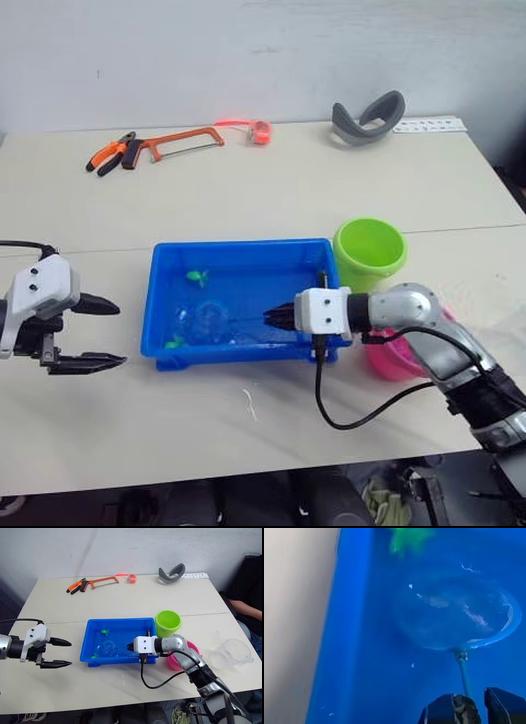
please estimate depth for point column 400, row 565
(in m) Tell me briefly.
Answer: From the lens, point column 400, row 565 is about 0.209m away.
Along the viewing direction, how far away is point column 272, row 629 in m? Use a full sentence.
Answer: The picture puts point column 272, row 629 at a depth of 0.189m.
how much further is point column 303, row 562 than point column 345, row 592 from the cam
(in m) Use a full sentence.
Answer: The difference in camera distance, point column 303, row 562 minus point column 345, row 592, is 0.078m.
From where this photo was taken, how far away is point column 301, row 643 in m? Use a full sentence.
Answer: Along the camera's viewing axis, point column 301, row 643 is 0.187m out.
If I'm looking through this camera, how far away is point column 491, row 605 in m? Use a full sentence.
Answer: The distance between the camera and point column 491, row 605 comes out to 0.191m.
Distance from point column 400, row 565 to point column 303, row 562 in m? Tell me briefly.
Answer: Straight-line distance, point column 303, row 562 to point column 400, row 565: 0.054m.
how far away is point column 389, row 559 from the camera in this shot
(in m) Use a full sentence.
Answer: Relative to the camera, point column 389, row 559 sits at a depth of 0.210m.
